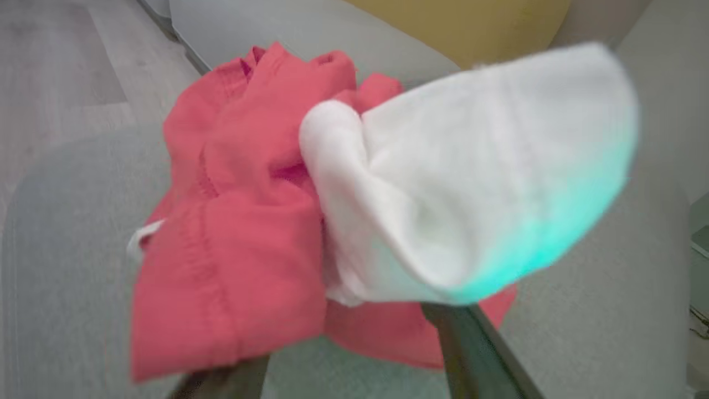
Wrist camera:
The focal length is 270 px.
Operator: What is the distance between the camera and pixel (184, 70)? In centimetres, please. Write numbers in words.
Robot: one hundred fourteen centimetres
Operator: Which has the larger depth value, pixel (49, 36) or pixel (102, 144)?
Robot: pixel (49, 36)
Operator: Give the 3D distance separating pixel (117, 232) and pixel (97, 227). In centimetres, please. Write numbers in words.
Robot: two centimetres
Operator: Can you tell how far pixel (139, 36) is from the camera? In centimetres, please. Write numbers in words.
Robot: one hundred thirty-one centimetres
Operator: Pixel (347, 367) is it farther from camera than pixel (117, 232)? Write 1 for yes and 0 for no.
Robot: 0
Operator: Depth estimate for pixel (97, 227), please. In centimetres, please. Write numbers in words.
Robot: nineteen centimetres
Operator: Tell me the distance between pixel (49, 36) and pixel (102, 144). In centimetres, please. Write numbers in words.
Robot: one hundred fifty-eight centimetres
